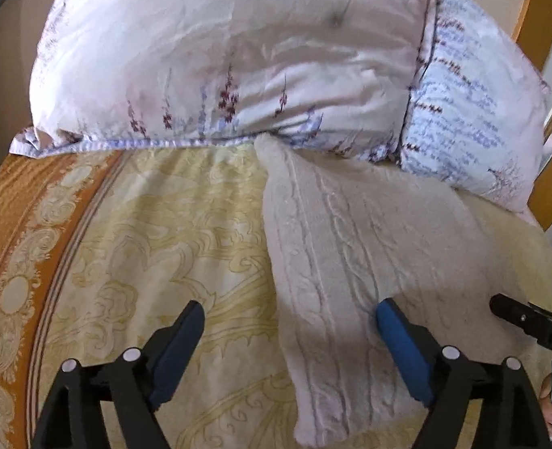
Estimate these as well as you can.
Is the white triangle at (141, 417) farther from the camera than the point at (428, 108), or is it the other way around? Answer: No white triangle in this image.
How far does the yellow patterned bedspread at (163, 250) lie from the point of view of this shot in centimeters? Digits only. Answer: 17.6
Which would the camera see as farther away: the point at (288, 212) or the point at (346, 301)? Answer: point at (288, 212)
